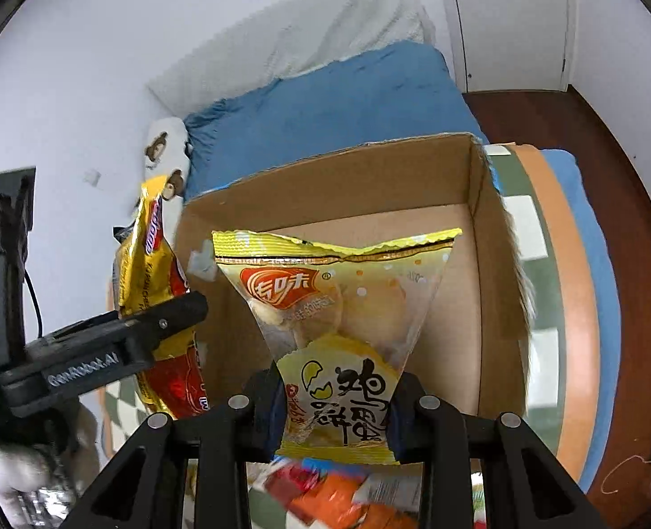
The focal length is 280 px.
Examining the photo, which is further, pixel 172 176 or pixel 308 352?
pixel 172 176

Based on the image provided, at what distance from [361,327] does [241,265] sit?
1.66 inches

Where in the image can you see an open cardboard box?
[474,261]

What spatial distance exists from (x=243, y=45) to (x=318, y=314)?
4.918ft

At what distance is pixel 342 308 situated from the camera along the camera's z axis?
0.082 metres

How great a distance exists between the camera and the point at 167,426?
61 mm

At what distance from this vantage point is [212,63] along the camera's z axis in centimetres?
108.7

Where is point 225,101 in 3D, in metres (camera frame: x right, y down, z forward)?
(-0.566, -0.916, 1.292)

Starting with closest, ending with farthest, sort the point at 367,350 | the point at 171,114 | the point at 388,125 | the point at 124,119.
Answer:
the point at 367,350
the point at 388,125
the point at 124,119
the point at 171,114

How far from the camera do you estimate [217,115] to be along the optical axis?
4.283ft

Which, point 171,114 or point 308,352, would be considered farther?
point 171,114

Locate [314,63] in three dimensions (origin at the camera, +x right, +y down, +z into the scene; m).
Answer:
(-0.065, -1.003, 1.121)

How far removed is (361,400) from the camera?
0.280ft

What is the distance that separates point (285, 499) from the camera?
0.258m

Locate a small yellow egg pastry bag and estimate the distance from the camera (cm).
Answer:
(335, 329), 8.3 cm

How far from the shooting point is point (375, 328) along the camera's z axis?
0.265 feet

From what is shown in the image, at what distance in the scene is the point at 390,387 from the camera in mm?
83

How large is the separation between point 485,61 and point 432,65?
0.434 m

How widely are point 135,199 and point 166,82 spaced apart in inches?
27.60
